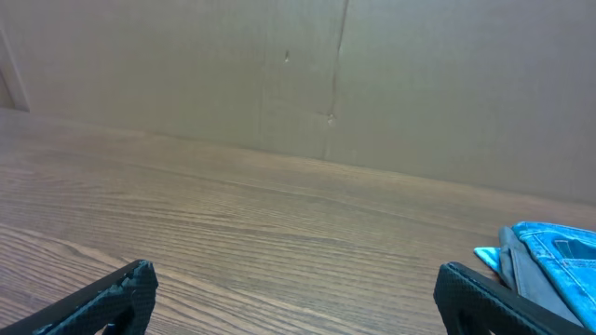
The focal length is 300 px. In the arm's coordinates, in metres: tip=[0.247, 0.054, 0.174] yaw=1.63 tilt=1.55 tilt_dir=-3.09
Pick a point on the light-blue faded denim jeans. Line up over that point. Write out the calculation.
Light-blue faded denim jeans: at (562, 246)
Where the gripper would land: below the picture
Offset right in the picture ~ 0.313 m
Offset up in the picture ~ 0.200 m
Picture right, in the arm's axes = (cos(yaw), sin(yaw)) = (cos(1.63), sin(1.63)) = (-0.059, 0.998)
Picture up, in the arm's axes = (-sin(yaw), cos(yaw)) = (-0.998, -0.059)
Move = offset right * picture right + offset up * picture up = 0.313 * (-0.059, 0.998) + 0.200 * (-0.998, -0.059) = (-0.218, 0.301) m
New position = tip + move = (0.247, 0.054) + (-0.218, 0.301) = (0.029, 0.355) m
Length of the move = sqrt((-0.218)**2 + 0.301**2) = 0.372 m
Lined up already (within 0.02 m)? 0.372 >= 0.02, so no
